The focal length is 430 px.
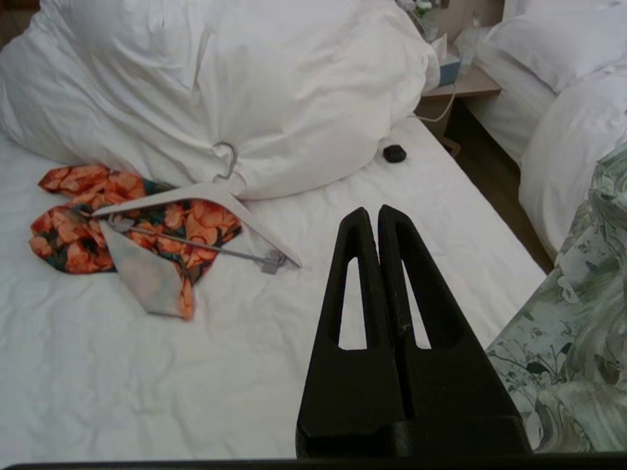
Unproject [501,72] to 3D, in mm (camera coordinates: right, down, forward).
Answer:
(728, -632, 1606)

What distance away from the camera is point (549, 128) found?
1.293m

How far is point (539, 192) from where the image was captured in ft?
4.213

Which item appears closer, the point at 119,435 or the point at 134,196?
the point at 119,435

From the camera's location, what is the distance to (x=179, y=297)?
786mm

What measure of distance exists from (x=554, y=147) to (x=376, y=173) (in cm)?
61.4

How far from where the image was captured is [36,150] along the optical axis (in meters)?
1.036

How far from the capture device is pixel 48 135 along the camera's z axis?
3.248 feet

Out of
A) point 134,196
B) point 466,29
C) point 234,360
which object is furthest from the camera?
point 466,29

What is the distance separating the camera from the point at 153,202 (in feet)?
2.946

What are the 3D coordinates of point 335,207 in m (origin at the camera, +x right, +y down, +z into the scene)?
(0.050, -0.064, 0.984)

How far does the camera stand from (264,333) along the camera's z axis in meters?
0.758

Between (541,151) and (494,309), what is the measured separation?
745mm

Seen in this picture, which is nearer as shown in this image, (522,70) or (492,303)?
(492,303)

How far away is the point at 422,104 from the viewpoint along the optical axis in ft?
5.149

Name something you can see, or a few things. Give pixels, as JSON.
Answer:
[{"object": "thick white hanger", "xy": [198, 196]}]

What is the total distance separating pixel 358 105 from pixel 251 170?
0.289 meters

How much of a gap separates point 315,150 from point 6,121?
0.731m
